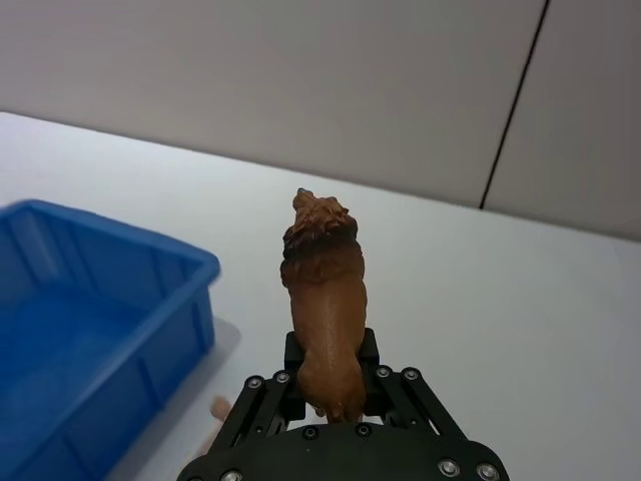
Please estimate how far the point at (387, 24) lies from the point at (609, 138).
[A] 483 mm
[B] 959 mm
[C] 243 mm
C
Please tell me the depth of the point at (305, 366) as seen from the camera.
[A] 144 mm
[B] 71 mm
A
Tell me if the point at (565, 385) is beyond 590 mm from the camera.
[A] Yes
[B] No
B
From the camera's point of view, is the point at (387, 24) or the point at (37, 221) farther away?
[A] the point at (387, 24)
[B] the point at (37, 221)
A
the depth at the point at (127, 31)?
[A] 486 mm
[B] 1034 mm
A
Less than 200 mm between the lens and the point at (609, 138)?
[A] Yes
[B] No
B
